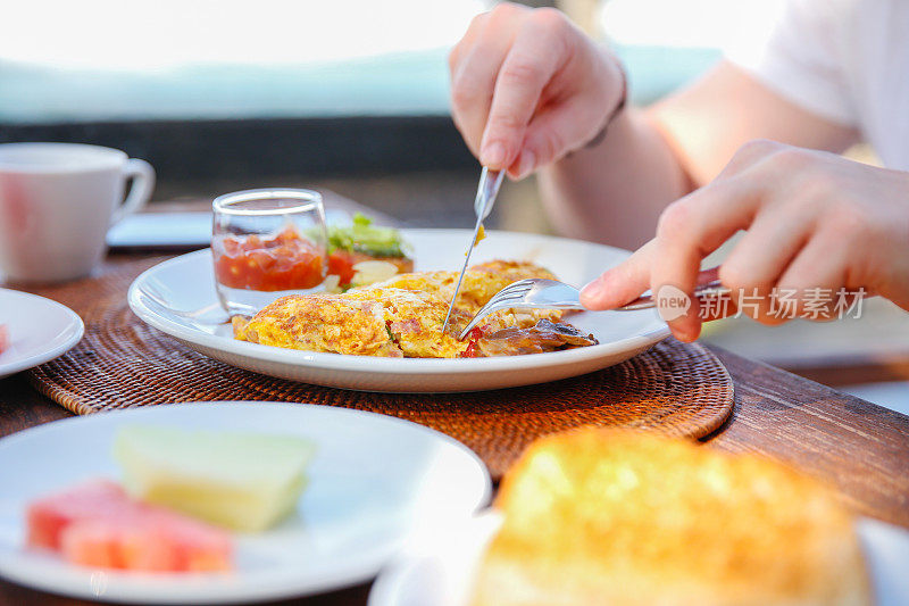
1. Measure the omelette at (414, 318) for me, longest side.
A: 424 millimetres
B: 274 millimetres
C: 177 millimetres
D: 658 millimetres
C
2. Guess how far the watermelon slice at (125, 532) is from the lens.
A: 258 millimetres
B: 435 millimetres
B
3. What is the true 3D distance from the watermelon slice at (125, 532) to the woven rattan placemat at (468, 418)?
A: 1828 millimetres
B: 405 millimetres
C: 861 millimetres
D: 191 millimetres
D
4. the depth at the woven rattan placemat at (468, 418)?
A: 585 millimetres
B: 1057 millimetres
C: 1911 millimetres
A
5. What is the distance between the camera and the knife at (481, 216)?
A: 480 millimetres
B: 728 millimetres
B
